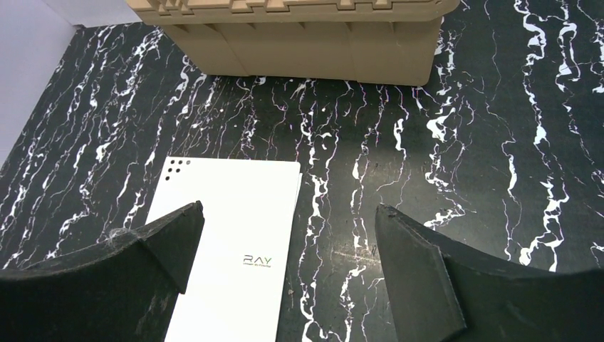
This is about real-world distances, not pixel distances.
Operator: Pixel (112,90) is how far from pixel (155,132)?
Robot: 190 millimetres
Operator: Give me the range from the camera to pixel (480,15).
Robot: 494 millimetres
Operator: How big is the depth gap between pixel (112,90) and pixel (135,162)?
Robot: 99 millimetres
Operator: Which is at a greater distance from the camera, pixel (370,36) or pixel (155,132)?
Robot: Pixel (155,132)
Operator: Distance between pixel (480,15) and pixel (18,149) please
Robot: 947 millimetres
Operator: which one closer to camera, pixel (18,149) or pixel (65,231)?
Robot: Pixel (65,231)
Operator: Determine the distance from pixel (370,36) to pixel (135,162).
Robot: 454 millimetres
